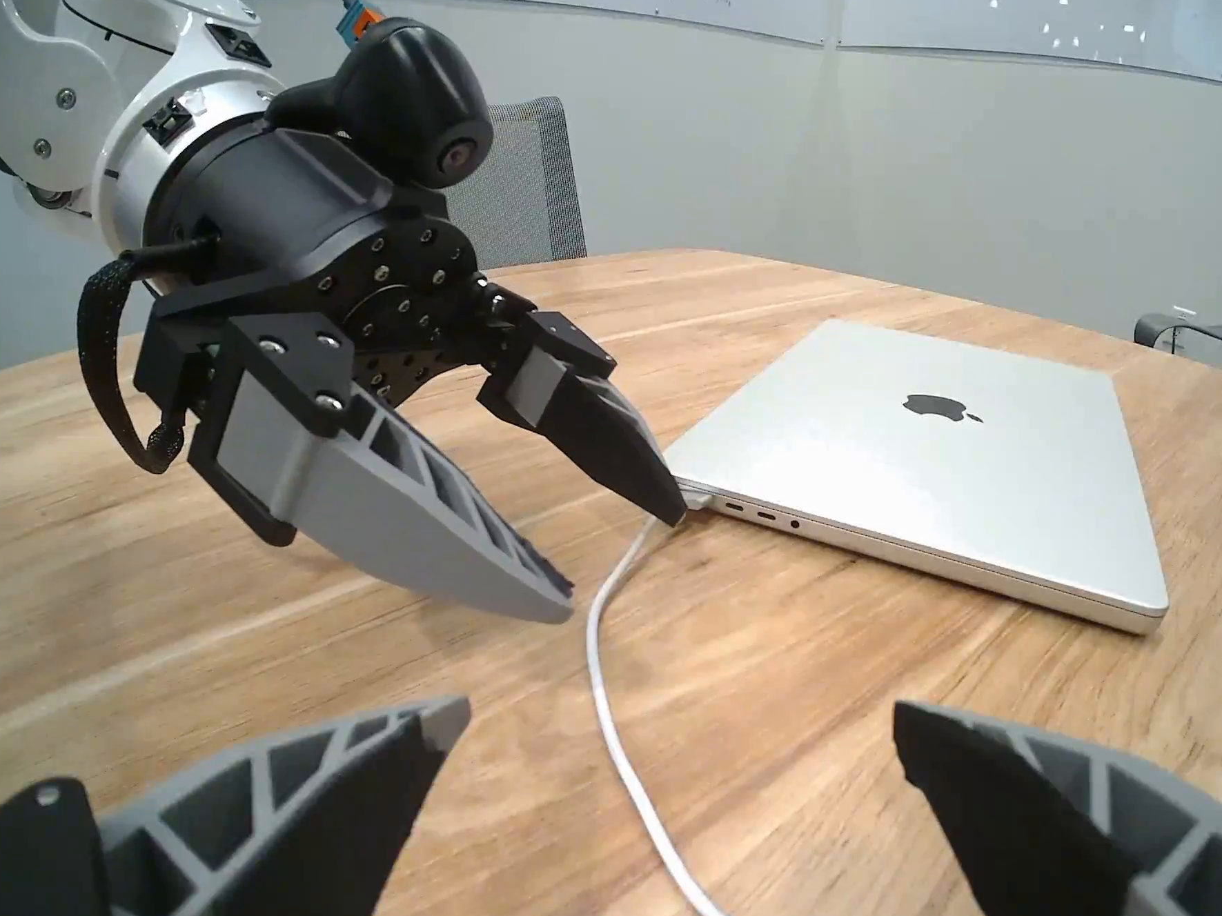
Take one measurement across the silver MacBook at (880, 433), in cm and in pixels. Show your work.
Actual span ≈ 21.8 cm
Edge pixels: (736, 392), (1147, 511)
Span in pixels = sqrt((1147 - 736)^2 + (511 - 392)^2) = 428 px
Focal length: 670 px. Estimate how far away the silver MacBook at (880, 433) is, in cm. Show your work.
Depth = focal length * actual span / span in pixels = 670 * 21.8 / 428 = 34.1 cm
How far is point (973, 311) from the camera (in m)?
0.673
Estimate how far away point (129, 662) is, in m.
0.207
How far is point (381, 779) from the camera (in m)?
0.083
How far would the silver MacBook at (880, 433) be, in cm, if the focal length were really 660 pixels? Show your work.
Depth = focal length * actual span / span in pixels = 660 * 21.8 / 428 = 33.6 cm
